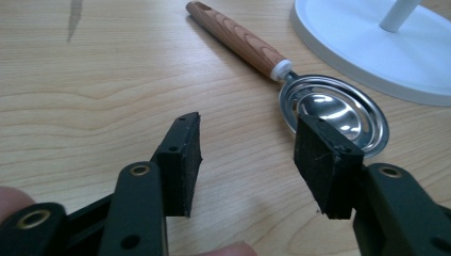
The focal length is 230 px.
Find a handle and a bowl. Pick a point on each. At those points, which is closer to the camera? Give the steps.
Handle: pixel (239, 43), depth ≈ 18.3 cm
Bowl: pixel (333, 114), depth ≈ 15.6 cm
Depths: 15.6 < 18.3
Closer: bowl
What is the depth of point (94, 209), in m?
0.066
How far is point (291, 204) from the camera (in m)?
0.125
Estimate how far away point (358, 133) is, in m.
0.149
